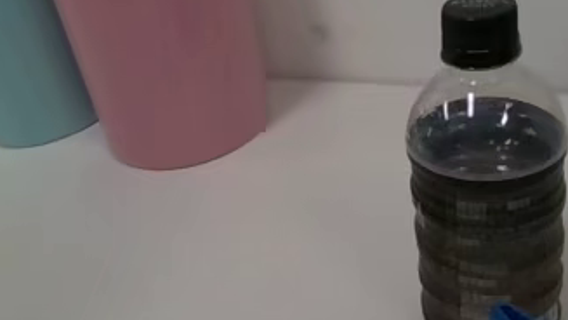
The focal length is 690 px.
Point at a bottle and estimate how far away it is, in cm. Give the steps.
Pixel: (485, 185)
Edge pixels: (411, 186), (563, 171)
Apparent size = sqrt((563 - 411)^2 + (186 - 171)^2) = 153 px
True size: about 6.4 cm
Distance from the camera = focal length * true size / apparent size = 690 * 6.4 / 153 = 28.9 cm
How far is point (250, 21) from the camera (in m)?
0.56
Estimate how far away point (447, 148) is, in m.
0.29
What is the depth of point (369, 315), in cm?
38.7
